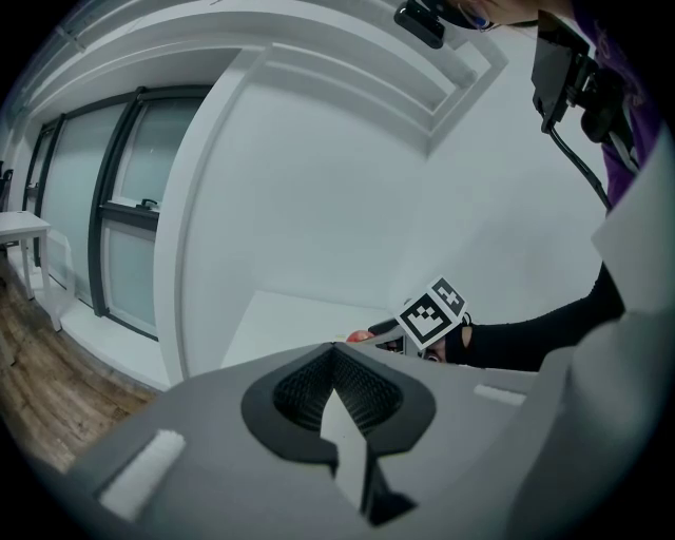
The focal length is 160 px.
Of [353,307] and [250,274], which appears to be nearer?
[250,274]

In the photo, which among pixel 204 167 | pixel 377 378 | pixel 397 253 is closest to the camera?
pixel 377 378

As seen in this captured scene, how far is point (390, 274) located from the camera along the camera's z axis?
73.8 centimetres

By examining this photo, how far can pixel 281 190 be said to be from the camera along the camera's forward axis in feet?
1.754

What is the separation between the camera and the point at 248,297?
0.581 metres

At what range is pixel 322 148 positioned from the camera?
0.536 m

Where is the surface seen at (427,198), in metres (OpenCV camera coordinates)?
(0.431, -0.325, 0.647)

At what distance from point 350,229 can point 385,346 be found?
0.487m

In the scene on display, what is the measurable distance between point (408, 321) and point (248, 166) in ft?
2.217

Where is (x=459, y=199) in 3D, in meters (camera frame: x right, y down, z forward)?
(0.474, -0.262, 0.490)

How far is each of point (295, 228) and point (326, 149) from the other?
0.341 metres

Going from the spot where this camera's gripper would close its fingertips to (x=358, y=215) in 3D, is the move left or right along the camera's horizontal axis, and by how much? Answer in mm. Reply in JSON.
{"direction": "right", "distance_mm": 86}

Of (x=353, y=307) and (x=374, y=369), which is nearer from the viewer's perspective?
(x=374, y=369)

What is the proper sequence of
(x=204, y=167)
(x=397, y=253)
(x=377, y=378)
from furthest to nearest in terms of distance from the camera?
(x=397, y=253) > (x=204, y=167) > (x=377, y=378)

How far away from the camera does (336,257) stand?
2.122 ft

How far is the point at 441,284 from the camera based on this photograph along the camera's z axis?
0.685ft

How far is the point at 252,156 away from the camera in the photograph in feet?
1.568

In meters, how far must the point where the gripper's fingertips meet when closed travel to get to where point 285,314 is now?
0.384

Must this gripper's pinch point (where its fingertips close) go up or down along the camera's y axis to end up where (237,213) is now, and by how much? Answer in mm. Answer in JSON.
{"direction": "up", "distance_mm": 253}

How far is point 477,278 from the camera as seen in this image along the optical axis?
39.4 centimetres

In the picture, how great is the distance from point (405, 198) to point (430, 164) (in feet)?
0.825

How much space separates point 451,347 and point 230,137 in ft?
2.886

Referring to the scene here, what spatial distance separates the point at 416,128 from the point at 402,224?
1.785 feet

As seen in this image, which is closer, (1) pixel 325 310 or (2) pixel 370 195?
(1) pixel 325 310

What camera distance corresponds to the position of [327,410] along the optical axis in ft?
0.643

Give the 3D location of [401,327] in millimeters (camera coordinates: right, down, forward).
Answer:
(106, 95, 235)

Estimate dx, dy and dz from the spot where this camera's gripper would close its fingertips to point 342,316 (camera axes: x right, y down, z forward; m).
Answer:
(0.017, 0.122, 0.446)
